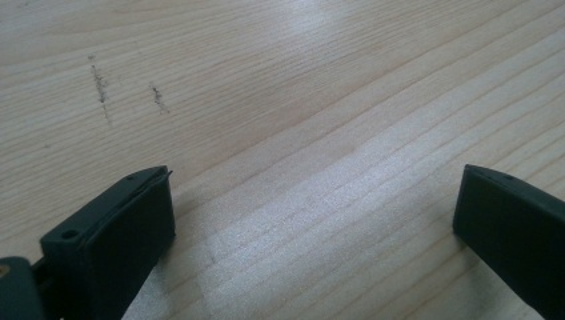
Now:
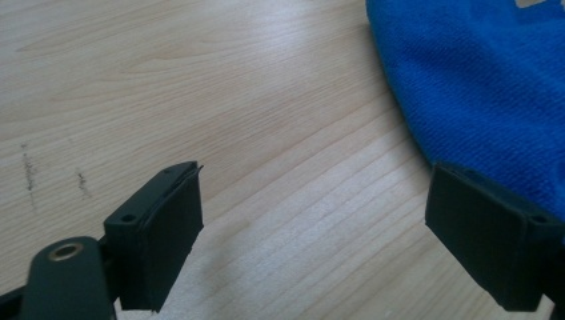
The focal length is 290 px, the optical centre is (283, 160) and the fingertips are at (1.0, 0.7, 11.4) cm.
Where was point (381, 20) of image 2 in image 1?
out of view
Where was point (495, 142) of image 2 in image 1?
out of view
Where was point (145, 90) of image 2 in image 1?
[218, 4]
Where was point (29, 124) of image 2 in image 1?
[95, 36]
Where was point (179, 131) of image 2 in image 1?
[260, 48]
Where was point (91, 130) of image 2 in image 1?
[162, 43]
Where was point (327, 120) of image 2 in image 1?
[433, 43]
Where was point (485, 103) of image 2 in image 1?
out of view
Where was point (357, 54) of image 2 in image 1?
out of view
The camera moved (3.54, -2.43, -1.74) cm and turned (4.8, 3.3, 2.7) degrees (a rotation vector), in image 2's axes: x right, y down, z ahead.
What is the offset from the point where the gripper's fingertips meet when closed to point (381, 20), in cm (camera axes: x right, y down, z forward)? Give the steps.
Match in image 1: out of view, so can't triangulate
Depth by eye ~ 17.7 cm
Right of the camera = (x - centre x) * depth / focal length = (381 - 283) * 17.7 / 290 = 6.0 cm
Down from the camera = (y - centre y) * depth / focal length = (20 - 160) * 17.7 / 290 = -8.5 cm
From the fingertips = (right, down, depth) - fingertips = (6.0, -8.5, 17.7) - (1.0, 0.7, 11.4) = (5.0, -9.2, 6.3) cm
If I closed now, would that point be between the fingertips? no
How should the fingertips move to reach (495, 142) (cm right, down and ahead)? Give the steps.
Match in image 1: out of view, so can't triangulate
Depth by eye ~ 12.5 cm
Right of the camera = (x - centre x) * depth / focal length = (495 - 283) * 12.5 / 290 = 9.1 cm
Down from the camera = (y - centre y) * depth / focal length = (142 - 160) * 12.5 / 290 = -0.8 cm
From the fingertips = (right, down, depth) - fingertips = (9.1, -0.8, 12.5) - (1.0, 0.7, 11.4) = (8.1, -1.5, 1.1) cm
If I closed now, would that point be between the fingertips? no
